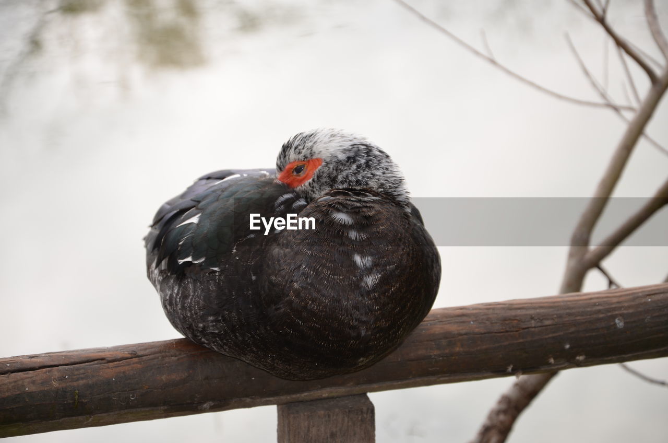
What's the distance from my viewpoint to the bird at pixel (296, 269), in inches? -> approx. 33.3 in
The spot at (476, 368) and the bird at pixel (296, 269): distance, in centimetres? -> approx. 26.9 cm
